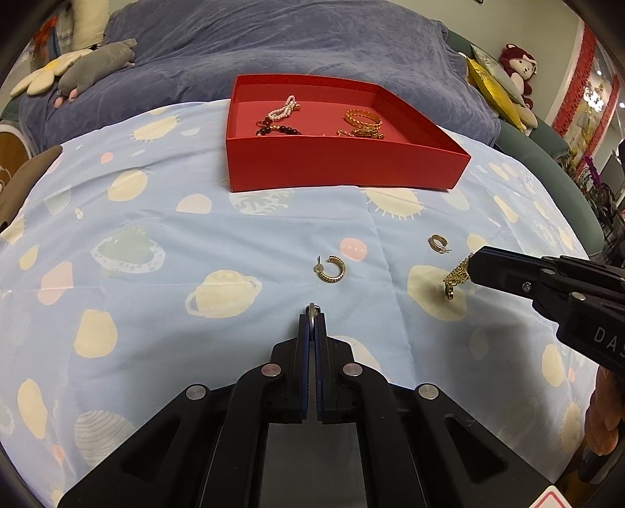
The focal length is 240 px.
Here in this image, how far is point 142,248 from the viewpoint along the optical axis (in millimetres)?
139

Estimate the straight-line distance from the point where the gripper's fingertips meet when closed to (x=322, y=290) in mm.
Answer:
25

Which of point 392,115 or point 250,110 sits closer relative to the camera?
point 250,110

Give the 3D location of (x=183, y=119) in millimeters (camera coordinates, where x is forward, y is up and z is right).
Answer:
(257, 199, -182)

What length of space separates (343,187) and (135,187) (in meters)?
0.20

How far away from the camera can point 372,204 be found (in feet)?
0.66

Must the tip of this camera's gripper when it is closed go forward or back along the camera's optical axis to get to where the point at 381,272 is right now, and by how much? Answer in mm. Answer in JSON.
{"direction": "forward", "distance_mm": 31}

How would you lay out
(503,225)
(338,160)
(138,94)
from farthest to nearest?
(138,94), (503,225), (338,160)

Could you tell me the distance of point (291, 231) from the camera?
0.17m

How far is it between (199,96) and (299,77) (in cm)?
49.9

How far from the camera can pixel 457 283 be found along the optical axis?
14.1 cm

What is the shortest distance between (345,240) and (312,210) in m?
0.04

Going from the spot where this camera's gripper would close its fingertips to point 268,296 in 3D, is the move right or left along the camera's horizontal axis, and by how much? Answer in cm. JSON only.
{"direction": "left", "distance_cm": 2.6}

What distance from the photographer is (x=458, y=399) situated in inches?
4.45

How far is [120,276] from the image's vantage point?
123 millimetres

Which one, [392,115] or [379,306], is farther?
[392,115]

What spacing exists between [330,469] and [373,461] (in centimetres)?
7.0

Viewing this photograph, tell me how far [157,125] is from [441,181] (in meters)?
0.37

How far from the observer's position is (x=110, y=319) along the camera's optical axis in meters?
0.11

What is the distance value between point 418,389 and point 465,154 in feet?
0.82

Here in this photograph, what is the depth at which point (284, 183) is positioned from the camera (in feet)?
0.63

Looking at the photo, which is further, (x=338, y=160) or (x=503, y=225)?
(x=503, y=225)

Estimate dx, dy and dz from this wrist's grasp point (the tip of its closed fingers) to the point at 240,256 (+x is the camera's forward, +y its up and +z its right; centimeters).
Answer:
(2.0, 3.9, -4.7)

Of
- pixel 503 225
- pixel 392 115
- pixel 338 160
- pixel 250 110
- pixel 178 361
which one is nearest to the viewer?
pixel 178 361

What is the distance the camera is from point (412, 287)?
6.20 inches

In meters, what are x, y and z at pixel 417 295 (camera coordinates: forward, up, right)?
(0.154, -0.022, 0.071)

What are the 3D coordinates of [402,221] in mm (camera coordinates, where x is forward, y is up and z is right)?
(197, 35, 76)
